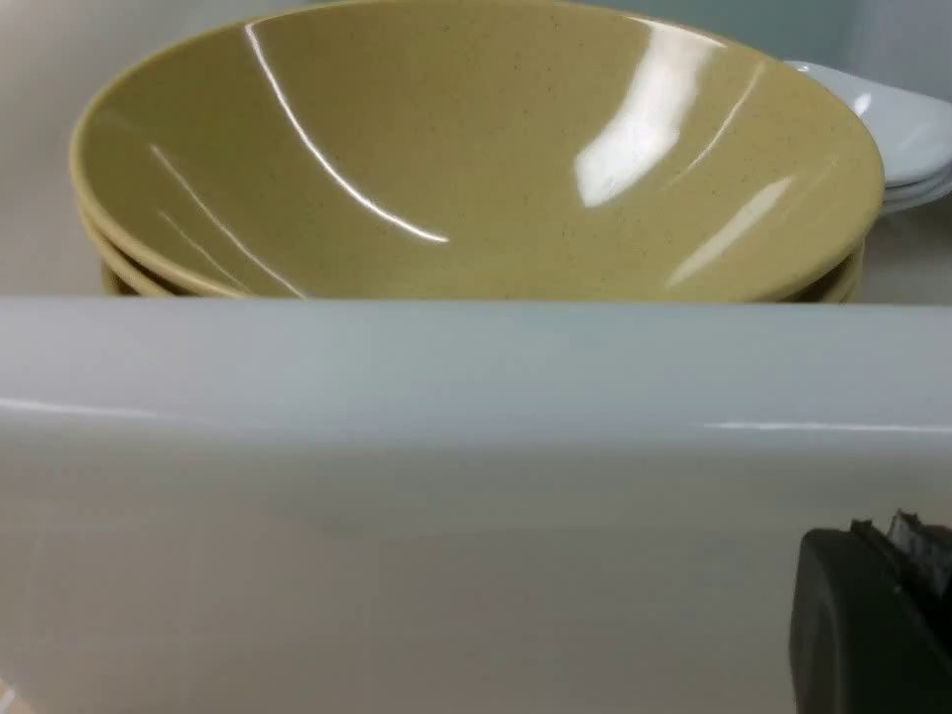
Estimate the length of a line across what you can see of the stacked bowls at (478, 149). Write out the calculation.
True size ~ 22.1 cm
Endpoints: (70, 146), (878, 153)
Size in pixels = sqrt((878 - 70)**2 + (153 - 146)**2) = 808 px
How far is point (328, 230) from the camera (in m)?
0.32
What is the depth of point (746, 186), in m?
0.29
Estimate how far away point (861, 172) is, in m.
0.26
